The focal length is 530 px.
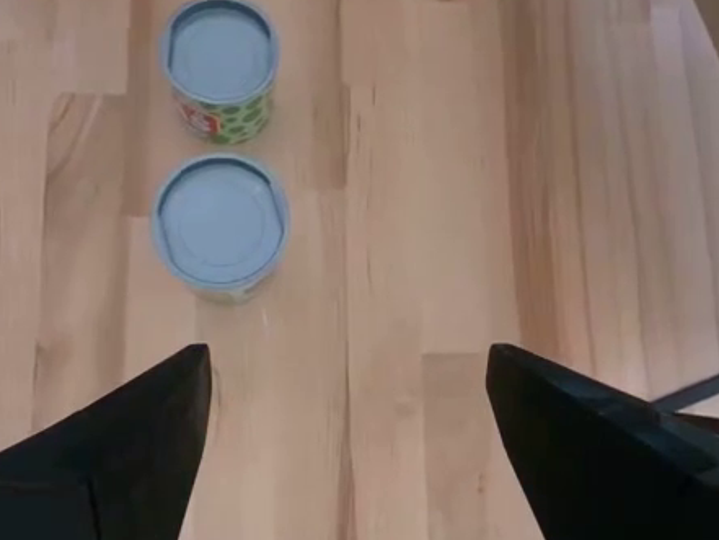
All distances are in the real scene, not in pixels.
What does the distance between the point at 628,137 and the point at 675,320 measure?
131 millimetres

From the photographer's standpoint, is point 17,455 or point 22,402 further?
point 22,402

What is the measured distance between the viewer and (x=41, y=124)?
1.004 feet

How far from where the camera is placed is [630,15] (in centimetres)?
40.8

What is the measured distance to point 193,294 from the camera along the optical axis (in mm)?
314

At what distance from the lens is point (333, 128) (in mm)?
347

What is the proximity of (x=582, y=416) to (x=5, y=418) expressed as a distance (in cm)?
31.7

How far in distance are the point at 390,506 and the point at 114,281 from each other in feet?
0.71

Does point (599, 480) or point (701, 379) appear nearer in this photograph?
point (599, 480)

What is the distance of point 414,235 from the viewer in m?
0.35

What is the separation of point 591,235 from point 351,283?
0.17m

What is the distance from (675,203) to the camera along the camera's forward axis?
1.293 ft

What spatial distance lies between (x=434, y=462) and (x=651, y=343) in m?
0.17

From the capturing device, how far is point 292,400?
32.0 centimetres

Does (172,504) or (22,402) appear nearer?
(172,504)

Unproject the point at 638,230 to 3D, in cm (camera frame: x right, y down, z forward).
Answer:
(19.2, -2.7, 38.5)

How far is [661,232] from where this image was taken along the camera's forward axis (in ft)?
1.28

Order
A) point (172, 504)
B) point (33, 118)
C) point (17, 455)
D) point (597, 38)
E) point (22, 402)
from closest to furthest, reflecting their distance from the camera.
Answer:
point (17, 455)
point (172, 504)
point (22, 402)
point (33, 118)
point (597, 38)

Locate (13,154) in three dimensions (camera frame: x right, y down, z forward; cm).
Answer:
(-21.1, -7.1, 30.0)

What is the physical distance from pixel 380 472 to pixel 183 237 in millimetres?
190

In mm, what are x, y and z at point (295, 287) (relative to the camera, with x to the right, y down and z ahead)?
(-41, 11, 329)

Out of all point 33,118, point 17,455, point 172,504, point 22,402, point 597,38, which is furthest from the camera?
point 597,38

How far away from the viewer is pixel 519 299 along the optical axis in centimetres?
36.1
